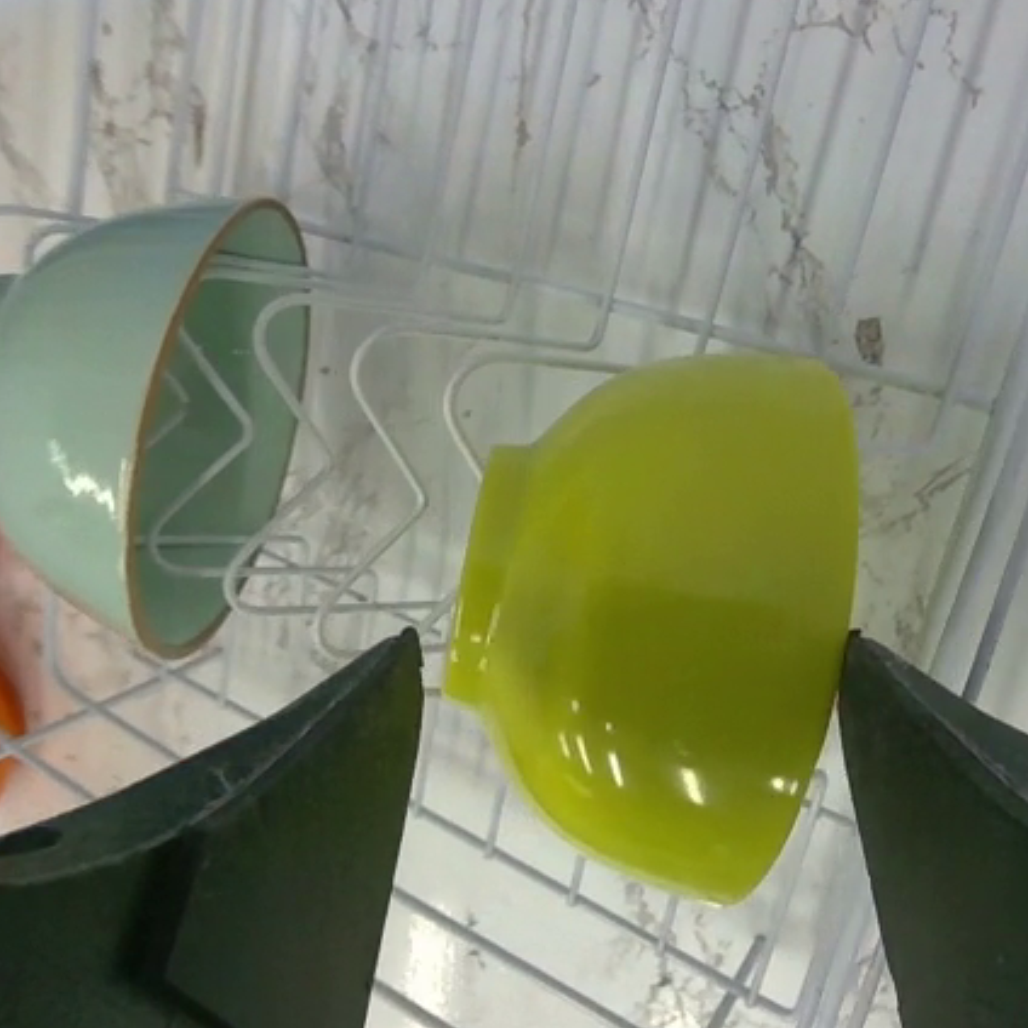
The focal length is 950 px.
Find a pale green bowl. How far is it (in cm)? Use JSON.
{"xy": [71, 403], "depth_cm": 19.7}
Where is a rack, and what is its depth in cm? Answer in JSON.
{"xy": [566, 168], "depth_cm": 27.3}
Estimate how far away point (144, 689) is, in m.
0.391
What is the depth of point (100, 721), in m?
0.409
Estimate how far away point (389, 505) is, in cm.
32.0
